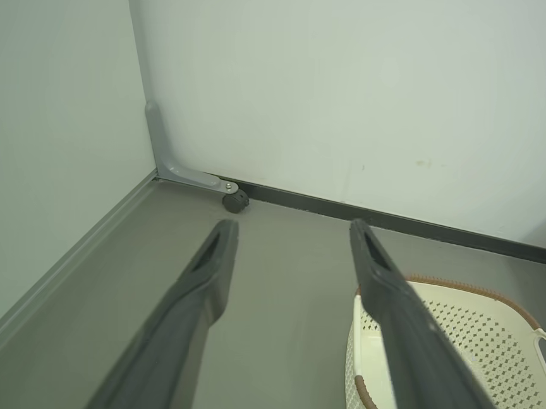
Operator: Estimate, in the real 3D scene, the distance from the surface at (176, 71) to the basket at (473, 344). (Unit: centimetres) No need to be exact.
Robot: 82
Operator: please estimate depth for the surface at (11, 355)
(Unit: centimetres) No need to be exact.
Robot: 50
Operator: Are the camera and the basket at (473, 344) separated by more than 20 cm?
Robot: Yes.
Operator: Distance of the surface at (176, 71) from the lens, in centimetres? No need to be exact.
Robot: 69
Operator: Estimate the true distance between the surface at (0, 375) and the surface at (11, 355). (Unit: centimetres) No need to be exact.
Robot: 3
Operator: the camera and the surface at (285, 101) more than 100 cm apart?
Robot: No.
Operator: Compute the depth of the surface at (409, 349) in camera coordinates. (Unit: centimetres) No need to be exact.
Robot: 7
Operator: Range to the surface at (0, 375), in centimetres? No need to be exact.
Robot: 47
